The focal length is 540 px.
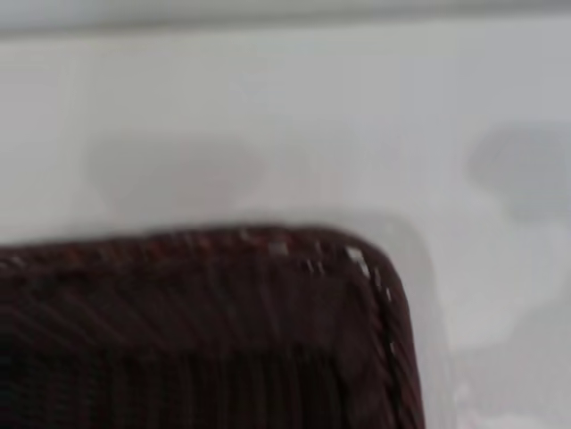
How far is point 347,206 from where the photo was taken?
12.31 inches

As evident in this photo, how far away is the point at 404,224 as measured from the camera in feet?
1.01

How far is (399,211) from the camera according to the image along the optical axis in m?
0.31
